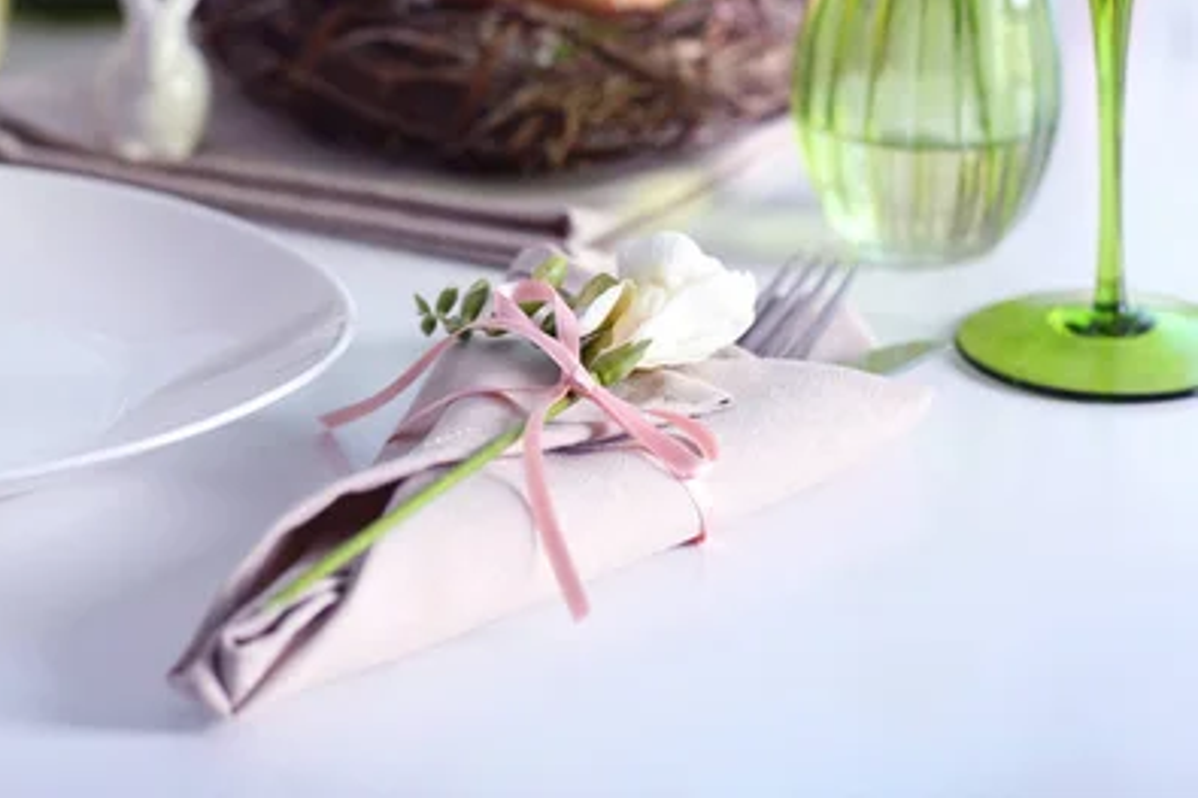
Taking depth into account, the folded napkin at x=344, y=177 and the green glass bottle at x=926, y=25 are 19.4 centimetres apart.
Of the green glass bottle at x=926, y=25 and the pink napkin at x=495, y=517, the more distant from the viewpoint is the green glass bottle.
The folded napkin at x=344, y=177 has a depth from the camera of 114.7 centimetres.
